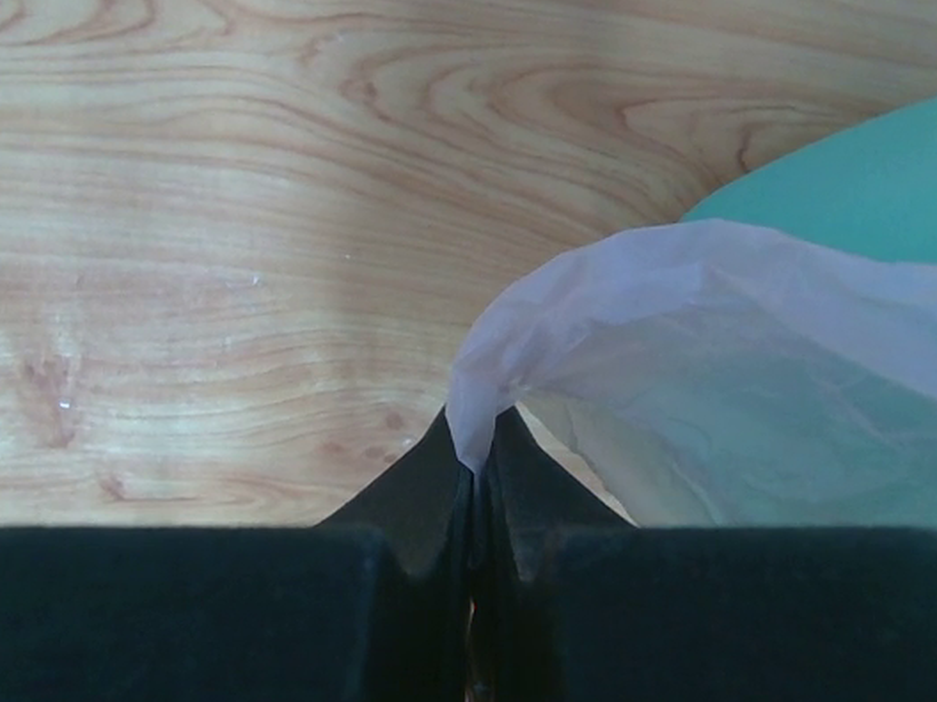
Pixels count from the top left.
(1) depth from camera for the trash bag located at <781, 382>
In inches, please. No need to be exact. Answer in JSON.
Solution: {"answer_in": 8}
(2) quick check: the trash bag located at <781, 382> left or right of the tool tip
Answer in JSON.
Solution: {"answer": "right"}
